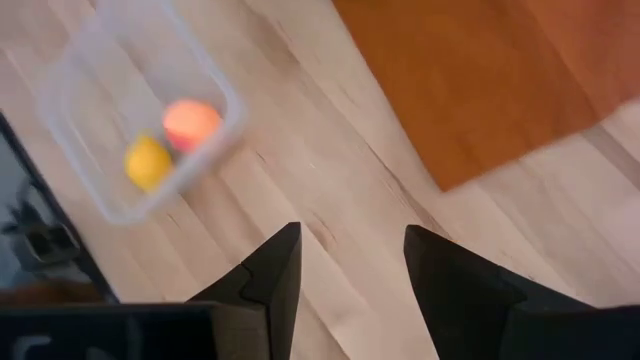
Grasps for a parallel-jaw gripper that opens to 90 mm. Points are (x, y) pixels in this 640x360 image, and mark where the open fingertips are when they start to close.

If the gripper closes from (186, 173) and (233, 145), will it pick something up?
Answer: No

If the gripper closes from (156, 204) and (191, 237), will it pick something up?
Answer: No

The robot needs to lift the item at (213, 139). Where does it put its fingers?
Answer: [[196, 133], [222, 186]]

